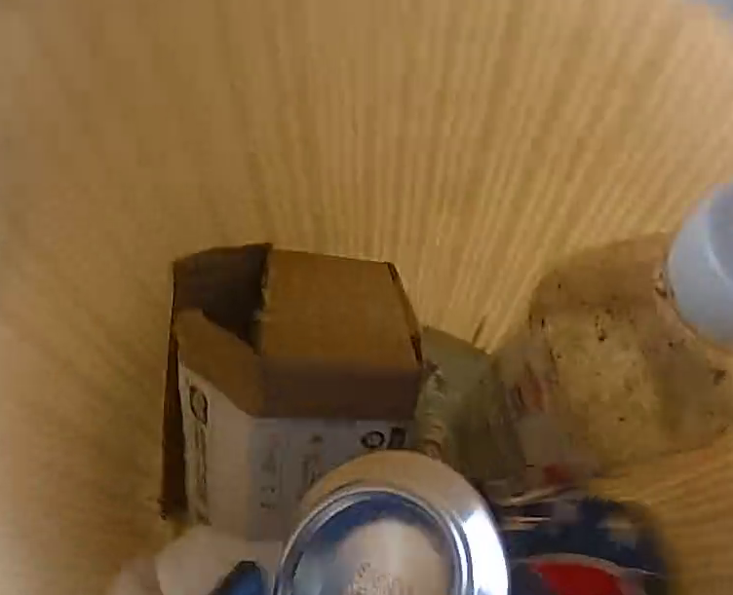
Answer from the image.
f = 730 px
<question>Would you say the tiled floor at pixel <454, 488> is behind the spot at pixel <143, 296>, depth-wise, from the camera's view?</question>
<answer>I don't see a tiled floor.</answer>
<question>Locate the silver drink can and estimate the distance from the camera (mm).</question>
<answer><390, 588>, 126 millimeters</answer>
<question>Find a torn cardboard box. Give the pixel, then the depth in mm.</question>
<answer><290, 380>, 189 millimeters</answer>
